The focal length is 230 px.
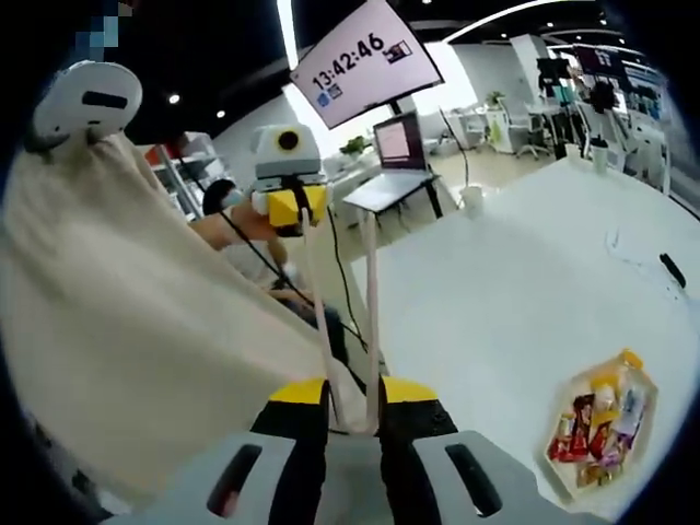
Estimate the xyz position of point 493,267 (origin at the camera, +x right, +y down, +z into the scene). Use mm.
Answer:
(312, -9, 450)

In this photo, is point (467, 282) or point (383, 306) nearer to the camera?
point (467, 282)

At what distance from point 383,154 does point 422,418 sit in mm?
1064

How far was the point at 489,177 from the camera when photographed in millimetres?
2482

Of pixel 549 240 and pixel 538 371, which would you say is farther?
pixel 549 240

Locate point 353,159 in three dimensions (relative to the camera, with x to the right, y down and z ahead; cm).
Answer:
(0.1, -124.7, 236.4)

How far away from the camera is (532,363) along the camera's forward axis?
26.0 cm

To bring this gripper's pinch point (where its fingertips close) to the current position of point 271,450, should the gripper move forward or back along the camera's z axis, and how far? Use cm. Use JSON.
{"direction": "back", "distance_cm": 8.0}

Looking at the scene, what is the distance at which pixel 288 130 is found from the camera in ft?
0.72

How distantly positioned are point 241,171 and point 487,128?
4740 millimetres

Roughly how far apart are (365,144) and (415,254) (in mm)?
2497

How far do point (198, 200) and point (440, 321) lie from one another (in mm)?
2142

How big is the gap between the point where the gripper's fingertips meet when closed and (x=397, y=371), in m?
0.29

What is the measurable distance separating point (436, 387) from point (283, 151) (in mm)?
395

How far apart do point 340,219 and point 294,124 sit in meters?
3.25

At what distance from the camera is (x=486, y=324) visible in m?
0.36

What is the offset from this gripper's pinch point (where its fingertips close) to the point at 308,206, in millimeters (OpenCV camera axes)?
(-43, -102, 32)

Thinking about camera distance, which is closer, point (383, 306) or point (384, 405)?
point (384, 405)

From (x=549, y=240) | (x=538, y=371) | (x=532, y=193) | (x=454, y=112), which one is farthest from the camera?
(x=454, y=112)

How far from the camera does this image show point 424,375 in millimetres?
347

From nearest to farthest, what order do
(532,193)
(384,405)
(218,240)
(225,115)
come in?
(384,405), (218,240), (532,193), (225,115)

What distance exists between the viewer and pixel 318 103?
2.618ft

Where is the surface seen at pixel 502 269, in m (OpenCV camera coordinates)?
(0.325, -0.004, 0.432)

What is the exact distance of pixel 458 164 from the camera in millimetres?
3301

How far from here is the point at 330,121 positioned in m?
0.86

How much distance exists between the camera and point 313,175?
0.25 meters

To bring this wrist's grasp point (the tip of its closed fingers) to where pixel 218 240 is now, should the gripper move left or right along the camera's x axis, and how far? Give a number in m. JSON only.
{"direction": "left", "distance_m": 0.243}
